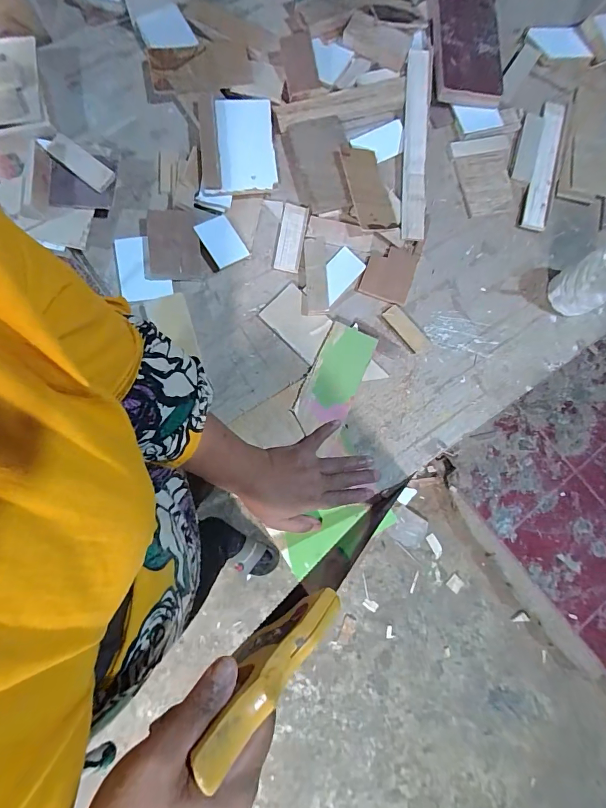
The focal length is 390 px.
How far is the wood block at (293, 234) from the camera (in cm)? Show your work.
Endpoints: (297, 205), (284, 272)
Real span ≈ 9.2 cm
Span in pixels = √((297 - 284)² + (272 - 205)²) = 68 px
Distance = focal length · real span / span in pixels = 390 · 9.2 / 68 = 52.8 cm
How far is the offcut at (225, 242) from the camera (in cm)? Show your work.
Endpoints: (206, 220), (235, 263)
Real span ≈ 6.9 cm
Span in pixels = √((235 - 206)² + (263 - 220)²) = 52 px
Distance = focal length · real span / span in pixels = 390 · 6.9 / 52 = 51.8 cm
